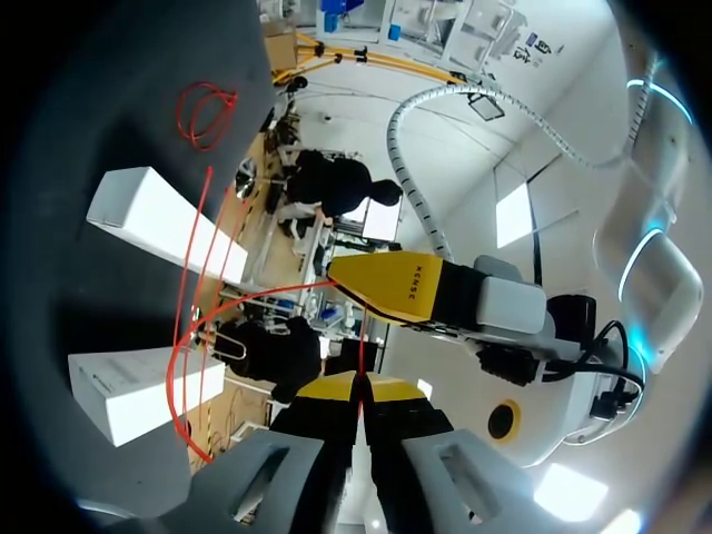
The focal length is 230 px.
* **the point at (210, 146) depth from viewpoint:** 1 ft.
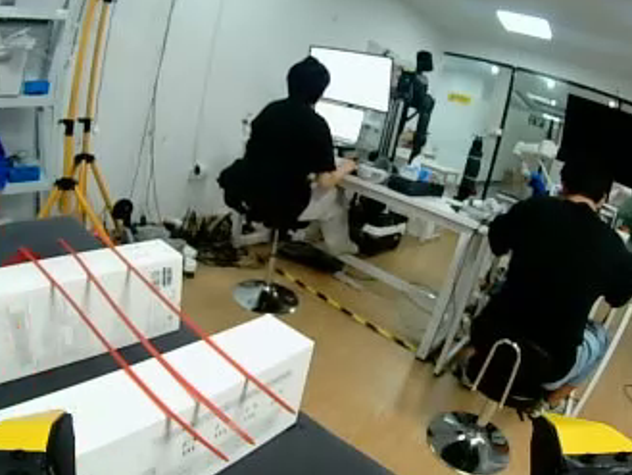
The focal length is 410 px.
* **the point at (308, 264) depth from viewpoint:** 9 ft.
